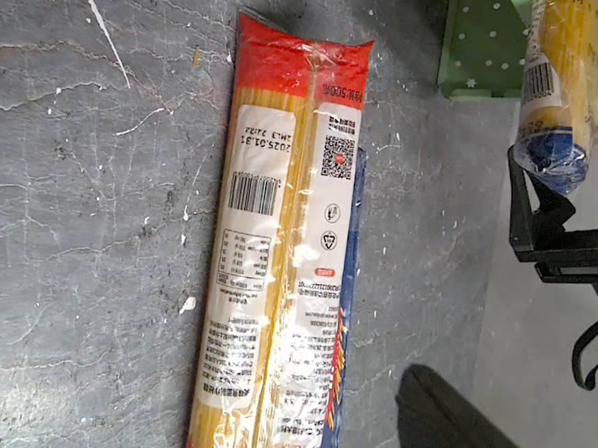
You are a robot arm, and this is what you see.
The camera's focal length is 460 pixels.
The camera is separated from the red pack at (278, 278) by 0.286 meters.
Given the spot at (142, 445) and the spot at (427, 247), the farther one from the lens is the spot at (427, 247).
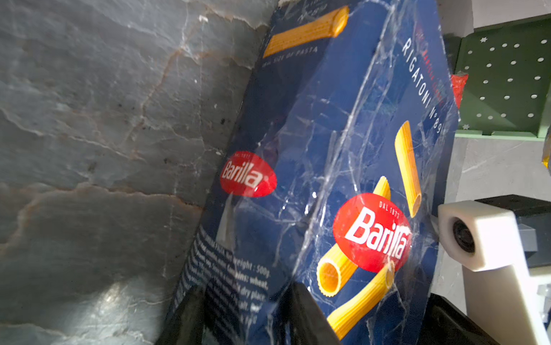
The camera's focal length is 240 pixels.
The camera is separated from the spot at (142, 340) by 0.107 meters.
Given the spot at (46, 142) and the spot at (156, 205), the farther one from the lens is the spot at (156, 205).
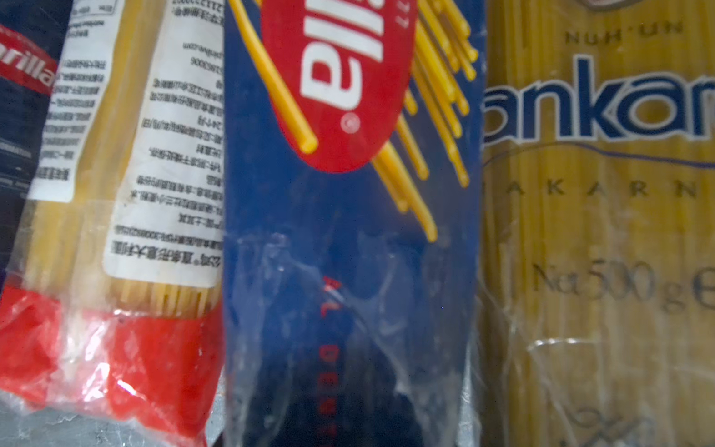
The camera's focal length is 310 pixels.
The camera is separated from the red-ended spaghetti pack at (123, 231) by 0.089 meters.
